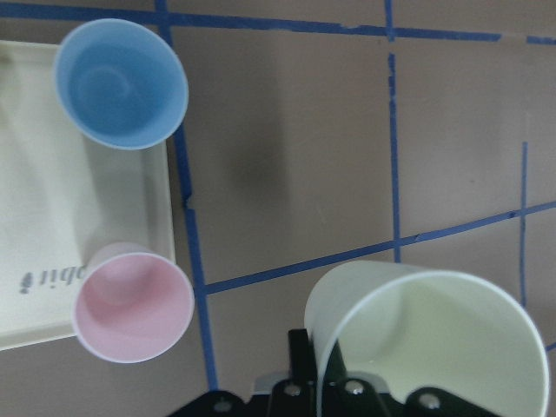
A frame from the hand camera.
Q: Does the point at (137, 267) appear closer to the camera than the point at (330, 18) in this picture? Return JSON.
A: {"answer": true}
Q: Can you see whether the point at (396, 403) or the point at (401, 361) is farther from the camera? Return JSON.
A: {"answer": "point at (401, 361)"}
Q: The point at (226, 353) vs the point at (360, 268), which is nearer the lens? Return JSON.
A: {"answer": "point at (360, 268)"}
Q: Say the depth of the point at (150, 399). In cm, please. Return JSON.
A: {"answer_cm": 37.0}
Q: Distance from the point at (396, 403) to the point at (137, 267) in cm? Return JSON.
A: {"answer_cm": 27.4}
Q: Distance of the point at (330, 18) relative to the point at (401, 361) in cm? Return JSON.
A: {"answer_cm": 32.3}
